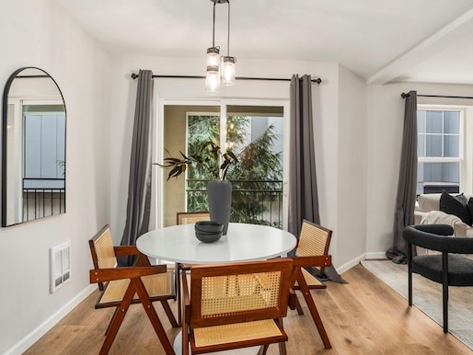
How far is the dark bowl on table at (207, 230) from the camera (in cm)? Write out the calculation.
Opposite edges: (194, 232), (222, 232)
Real size ~ 17.8 cm
Size in the image = 222 - 194 = 28 px
Focal length ~ 340 px
Depth = focal length * real size / size in the image = 340 * 17.8 / 28 = 216.1 cm
